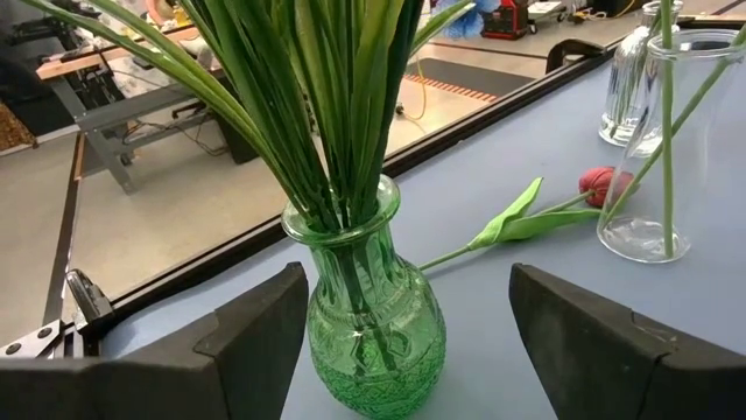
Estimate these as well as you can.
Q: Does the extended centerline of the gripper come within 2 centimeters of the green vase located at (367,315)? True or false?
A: false
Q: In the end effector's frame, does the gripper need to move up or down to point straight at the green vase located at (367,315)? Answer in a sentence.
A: It's down.
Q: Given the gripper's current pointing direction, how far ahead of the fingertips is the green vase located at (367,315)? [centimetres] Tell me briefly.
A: Around 4.2 centimeters forward.
